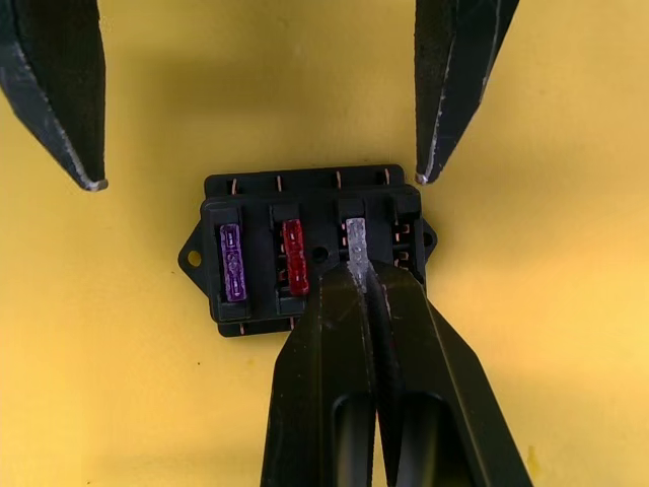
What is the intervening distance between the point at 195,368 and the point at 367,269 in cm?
7.2

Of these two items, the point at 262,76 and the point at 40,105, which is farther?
the point at 262,76

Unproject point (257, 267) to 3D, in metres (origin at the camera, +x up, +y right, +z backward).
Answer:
(-0.008, -0.020, -0.118)

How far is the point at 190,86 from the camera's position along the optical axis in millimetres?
127

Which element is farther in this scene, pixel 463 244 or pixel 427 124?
pixel 463 244

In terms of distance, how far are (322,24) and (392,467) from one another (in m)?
0.13

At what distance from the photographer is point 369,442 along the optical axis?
2.37 inches

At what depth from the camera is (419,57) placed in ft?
0.29

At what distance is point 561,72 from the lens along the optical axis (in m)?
0.14

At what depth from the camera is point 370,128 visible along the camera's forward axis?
136mm

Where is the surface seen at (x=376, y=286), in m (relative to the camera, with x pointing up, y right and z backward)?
(-0.010, 0.010, -0.081)

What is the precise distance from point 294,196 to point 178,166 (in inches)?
1.59

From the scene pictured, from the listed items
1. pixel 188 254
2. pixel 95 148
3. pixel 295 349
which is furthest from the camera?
pixel 188 254

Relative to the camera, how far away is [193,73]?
0.13 metres

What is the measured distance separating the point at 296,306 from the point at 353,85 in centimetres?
7.6

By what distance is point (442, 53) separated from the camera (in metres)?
0.08

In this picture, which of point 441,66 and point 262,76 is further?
point 262,76

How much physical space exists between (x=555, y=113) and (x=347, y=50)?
76mm

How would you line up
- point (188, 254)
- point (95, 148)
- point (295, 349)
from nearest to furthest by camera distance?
point (295, 349), point (95, 148), point (188, 254)

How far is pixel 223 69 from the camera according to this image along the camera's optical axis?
12.9 cm

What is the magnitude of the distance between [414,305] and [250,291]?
0.06 m

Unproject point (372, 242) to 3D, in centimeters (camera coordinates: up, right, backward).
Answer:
(-0.1, 1.4, -12.1)

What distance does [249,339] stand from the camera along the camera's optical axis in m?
0.13
